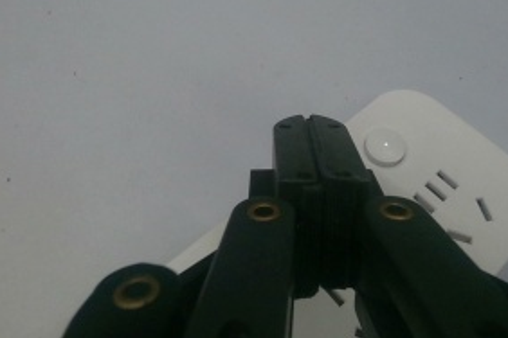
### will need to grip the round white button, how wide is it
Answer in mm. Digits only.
14

